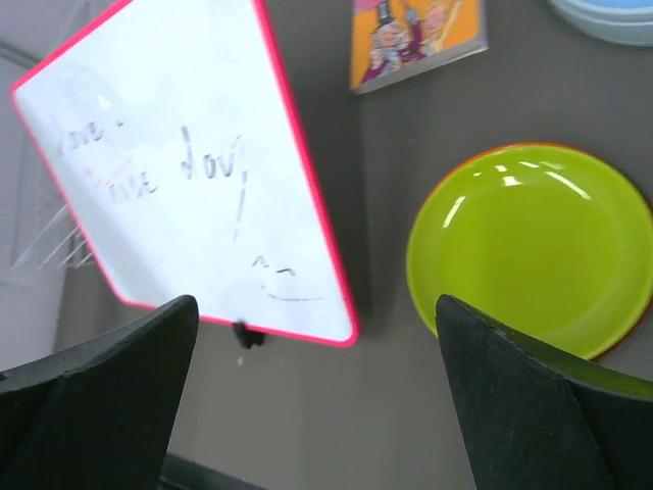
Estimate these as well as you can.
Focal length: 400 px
larger camera distance pixel (114, 216) or pixel (174, 32) = Pixel (114, 216)
larger camera distance the lime-yellow plate @ (531, 245) or pixel (380, 265) = Pixel (380, 265)
larger camera distance pixel (43, 194) or pixel (651, 178) = Pixel (43, 194)
Euclidean distance the lime-yellow plate @ (531, 245) to pixel (651, 178) = 8.0 centimeters
line length pixel (174, 32) to pixel (114, 216) = 25.3 centimeters
